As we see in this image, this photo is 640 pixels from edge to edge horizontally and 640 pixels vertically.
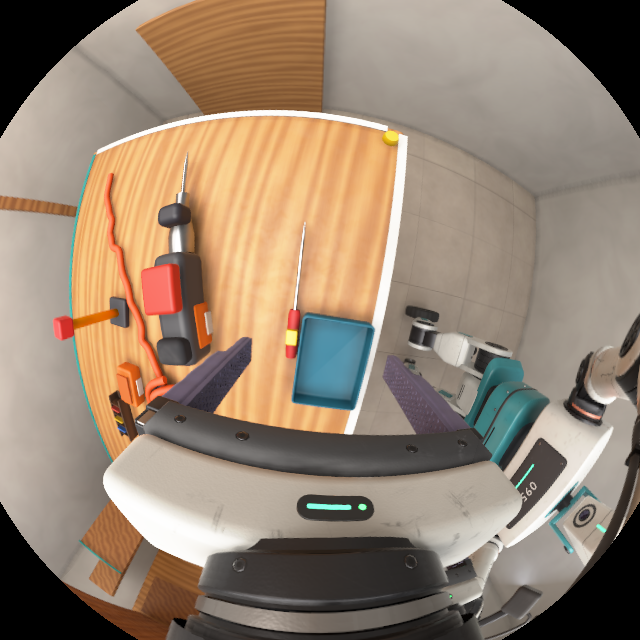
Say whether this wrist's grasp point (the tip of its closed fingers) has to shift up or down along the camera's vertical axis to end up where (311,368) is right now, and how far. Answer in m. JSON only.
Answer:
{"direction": "down", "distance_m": 0.083}

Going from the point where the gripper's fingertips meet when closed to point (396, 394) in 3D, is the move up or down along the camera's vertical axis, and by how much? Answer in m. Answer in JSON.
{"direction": "down", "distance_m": 0.024}

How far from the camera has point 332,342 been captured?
0.525 metres

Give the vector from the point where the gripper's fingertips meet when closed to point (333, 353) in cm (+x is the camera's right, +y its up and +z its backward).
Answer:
(3.3, -4.4, -32.5)

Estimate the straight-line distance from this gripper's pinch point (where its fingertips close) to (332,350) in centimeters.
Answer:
32.7

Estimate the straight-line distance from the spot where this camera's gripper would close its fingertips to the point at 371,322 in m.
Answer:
0.342

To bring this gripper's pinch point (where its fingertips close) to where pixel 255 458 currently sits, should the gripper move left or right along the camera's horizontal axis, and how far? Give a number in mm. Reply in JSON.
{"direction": "left", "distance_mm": 18}

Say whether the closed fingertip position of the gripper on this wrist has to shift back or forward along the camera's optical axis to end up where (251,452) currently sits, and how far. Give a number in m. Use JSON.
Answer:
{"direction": "back", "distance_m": 0.149}

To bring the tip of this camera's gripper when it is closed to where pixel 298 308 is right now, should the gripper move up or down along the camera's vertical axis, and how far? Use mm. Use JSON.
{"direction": "up", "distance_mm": 63}

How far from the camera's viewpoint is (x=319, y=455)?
2.36 inches

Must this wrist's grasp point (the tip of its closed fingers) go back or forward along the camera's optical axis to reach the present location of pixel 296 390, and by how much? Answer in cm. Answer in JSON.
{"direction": "forward", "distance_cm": 34.4}

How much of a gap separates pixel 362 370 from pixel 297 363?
0.152 m

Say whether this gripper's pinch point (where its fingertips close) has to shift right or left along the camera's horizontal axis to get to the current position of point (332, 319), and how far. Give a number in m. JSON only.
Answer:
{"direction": "right", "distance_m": 0.027}

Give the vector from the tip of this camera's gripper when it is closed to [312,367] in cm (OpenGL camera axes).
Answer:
(-1.8, -8.0, -33.2)

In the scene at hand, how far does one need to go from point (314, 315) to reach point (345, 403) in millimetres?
244

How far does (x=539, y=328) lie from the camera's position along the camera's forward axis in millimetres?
1165

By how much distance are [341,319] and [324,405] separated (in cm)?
21.5

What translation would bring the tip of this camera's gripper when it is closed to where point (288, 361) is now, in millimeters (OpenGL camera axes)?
(-77, -66, -335)

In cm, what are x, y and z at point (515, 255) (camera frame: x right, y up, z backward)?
(156.1, 51.5, -123.0)

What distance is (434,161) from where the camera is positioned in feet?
3.626
